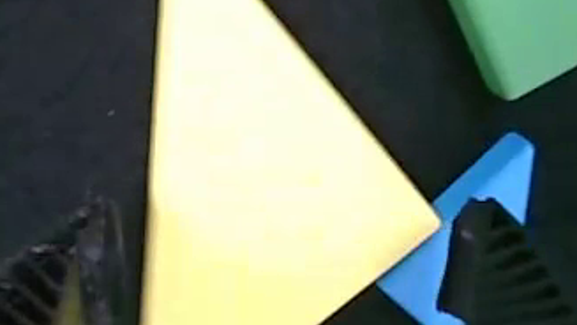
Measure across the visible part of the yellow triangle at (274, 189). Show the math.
Physical size ≈ 4.7 cm
Edge pixels: (148, 182), (423, 198)
Size in the image = √((423 - 148)² + (198 - 182)²) = 275 px
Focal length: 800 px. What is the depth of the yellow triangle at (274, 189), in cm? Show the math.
Distance from the camera = focal length · physical size / size in the image = 800 · 4.7 / 275 = 13.7 cm
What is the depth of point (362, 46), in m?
0.130
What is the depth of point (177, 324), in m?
0.138
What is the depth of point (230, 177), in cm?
13.2
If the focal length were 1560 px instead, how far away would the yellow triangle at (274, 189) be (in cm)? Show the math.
Distance from the camera = focal length · physical size / size in the image = 1560 · 4.7 / 275 = 26.7 cm
